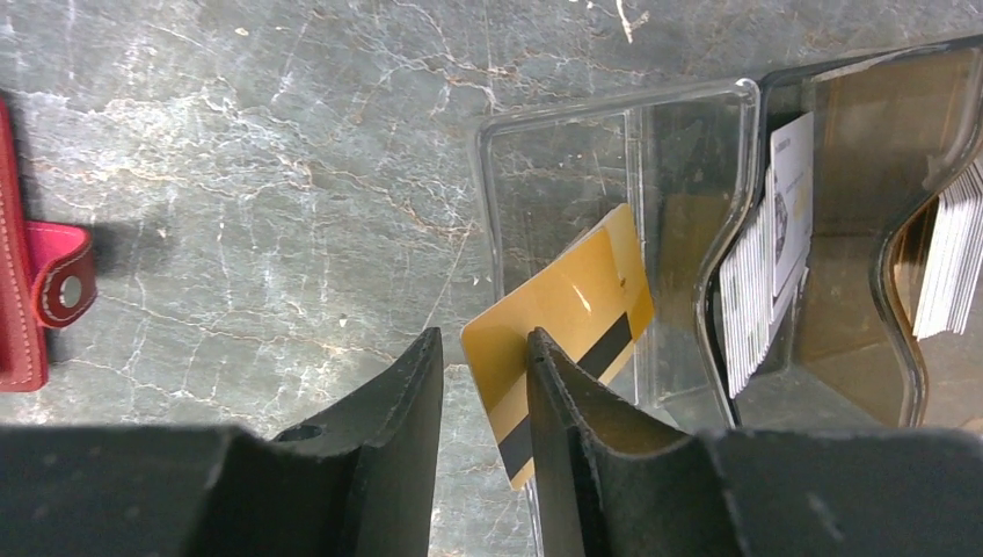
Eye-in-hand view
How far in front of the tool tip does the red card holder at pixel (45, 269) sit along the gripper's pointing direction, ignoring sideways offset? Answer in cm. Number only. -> 1.0
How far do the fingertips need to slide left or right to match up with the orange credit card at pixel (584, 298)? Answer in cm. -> right 3.6
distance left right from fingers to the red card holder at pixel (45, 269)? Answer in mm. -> left 124
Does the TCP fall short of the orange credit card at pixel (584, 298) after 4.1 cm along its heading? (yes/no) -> no
